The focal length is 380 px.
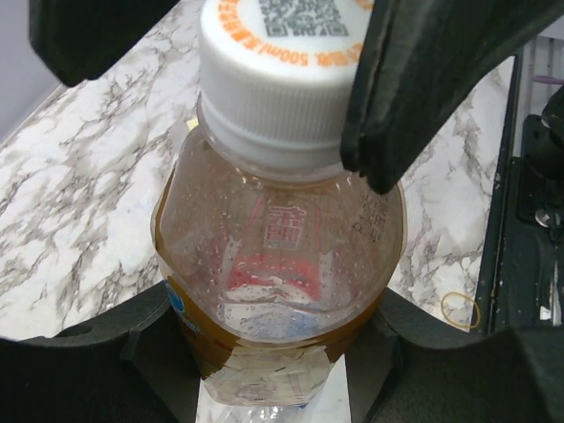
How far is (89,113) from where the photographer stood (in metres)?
0.616

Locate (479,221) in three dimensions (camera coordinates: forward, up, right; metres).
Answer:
(0.486, -0.013, 0.261)

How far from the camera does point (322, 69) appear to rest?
0.048m

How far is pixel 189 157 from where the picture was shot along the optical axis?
0.240ft

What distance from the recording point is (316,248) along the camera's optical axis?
73mm

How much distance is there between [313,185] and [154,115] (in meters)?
0.600

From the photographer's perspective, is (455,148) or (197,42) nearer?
(455,148)

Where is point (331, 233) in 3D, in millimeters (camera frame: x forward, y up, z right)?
(73, -4, 10)

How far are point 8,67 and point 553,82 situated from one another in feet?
2.858

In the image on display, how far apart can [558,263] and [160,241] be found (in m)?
0.527

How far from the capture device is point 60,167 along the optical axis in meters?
0.560

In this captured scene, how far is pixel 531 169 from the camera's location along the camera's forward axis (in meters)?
0.522

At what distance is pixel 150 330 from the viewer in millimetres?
76

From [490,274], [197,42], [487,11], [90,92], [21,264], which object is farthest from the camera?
[197,42]

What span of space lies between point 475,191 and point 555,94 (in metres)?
0.148

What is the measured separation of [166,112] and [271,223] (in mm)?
594

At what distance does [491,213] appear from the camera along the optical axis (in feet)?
1.612

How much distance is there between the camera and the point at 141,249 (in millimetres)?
485

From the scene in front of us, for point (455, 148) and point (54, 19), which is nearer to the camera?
point (54, 19)

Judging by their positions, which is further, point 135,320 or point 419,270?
point 419,270

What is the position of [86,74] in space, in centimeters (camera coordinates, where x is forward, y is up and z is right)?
(9.3, 3.4, -4.8)

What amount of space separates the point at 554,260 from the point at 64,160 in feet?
2.258

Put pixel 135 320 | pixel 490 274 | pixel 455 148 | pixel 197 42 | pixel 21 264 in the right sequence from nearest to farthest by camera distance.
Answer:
pixel 135 320
pixel 490 274
pixel 21 264
pixel 455 148
pixel 197 42
